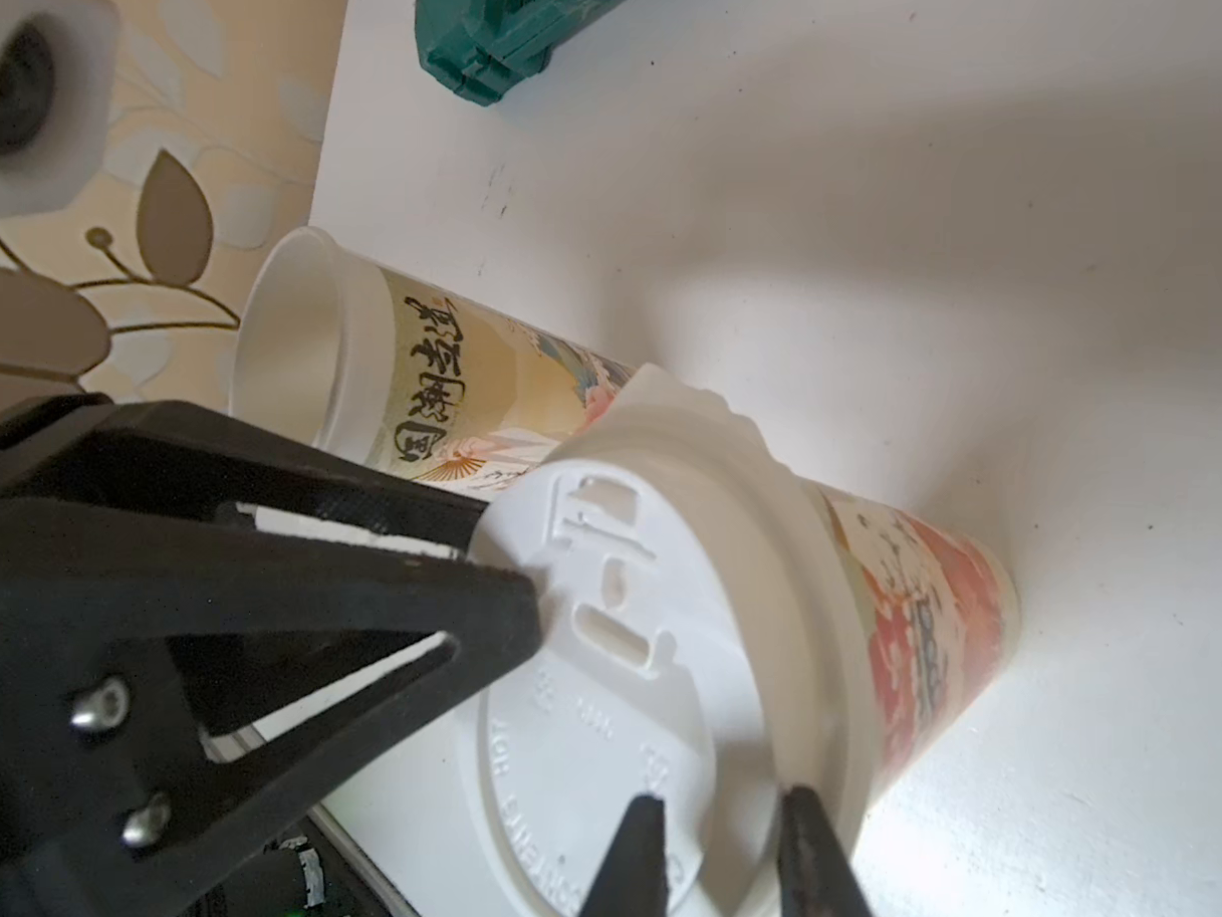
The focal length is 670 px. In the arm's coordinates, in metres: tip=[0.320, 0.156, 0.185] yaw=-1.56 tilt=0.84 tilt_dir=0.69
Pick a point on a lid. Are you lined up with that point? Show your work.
Lid: pixel (630, 709)
Going straight down, the gripper lands at: (735, 821)
Gap right in the image ≈ -0.022 m
Gap up in the image ≈ 0.012 m
Image right, in the arm's axes = (cos(yaw), sin(yaw)) = (cos(-1.56), sin(-1.56)) = (0.011, -1.000)
Image up, in the arm's axes = (-sin(yaw), cos(yaw)) = (1.000, 0.011)
Move = gap right · image right + gap up · image up = -0.022 · (0.011, -1.000) + 0.012 · (1.000, 0.011) = (0.012, 0.022) m
Goal = tip + move = (0.320, 0.156) + (0.012, 0.022) = (0.332, 0.178) m
Distance to move = √(0.012² + 0.022²) = 0.025 m
Lined up (within 0.02 m)? 0.025 ≥ 0.02, so no
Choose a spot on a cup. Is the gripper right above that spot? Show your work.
Cup: pixel (770, 630)
Going straight down, the gripper lands at: (735, 821)
Gap right in the image ≈ 0.004 m
Gap up in the image ≈ 0.026 m
Image right, in the arm's axes = (cos(yaw), sin(yaw)) = (cos(-1.56), sin(-1.56)) = (0.011, -1.000)
Image up, in the arm's axes = (-sin(yaw), cos(yaw)) = (1.000, 0.011)
Move = gap right · image right + gap up · image up = 0.004 · (0.011, -1.000) + 0.026 · (1.000, 0.011) = (0.026, -0.004) m
Goal = tip + move = (0.320, 0.156) + (0.026, -0.004) = (0.346, 0.152) m
Distance to move = √(0.026² + (-0.004)²) = 0.026 m
Lined up (within 0.02 m)? 0.026 ≥ 0.02, so no
